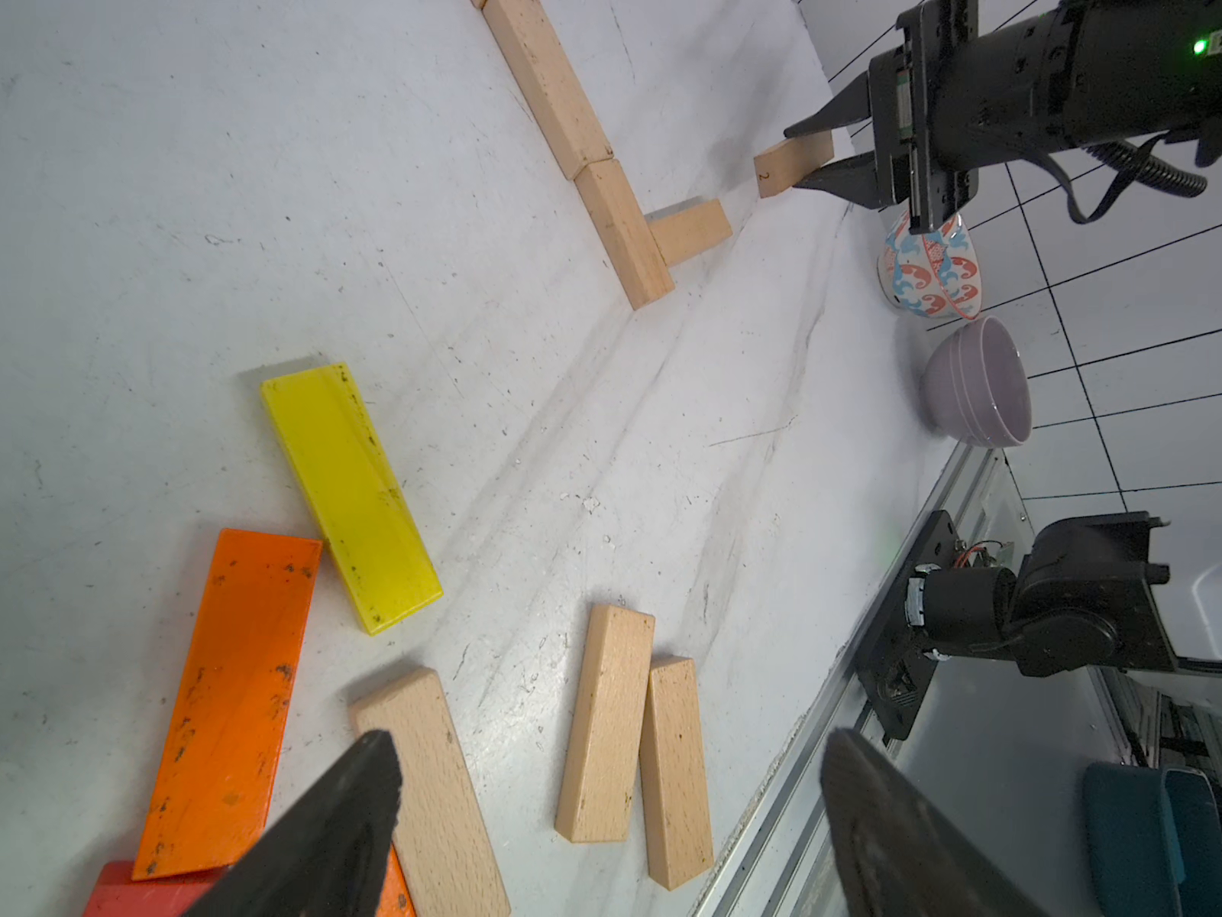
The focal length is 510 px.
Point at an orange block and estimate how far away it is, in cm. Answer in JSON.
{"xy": [224, 740], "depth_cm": 15.1}
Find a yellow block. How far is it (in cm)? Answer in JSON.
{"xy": [316, 406], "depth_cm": 17.9}
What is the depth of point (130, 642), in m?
0.15
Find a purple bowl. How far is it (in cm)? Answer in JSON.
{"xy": [978, 396], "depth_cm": 44.2}
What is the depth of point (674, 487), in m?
0.29
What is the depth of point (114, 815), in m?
0.14
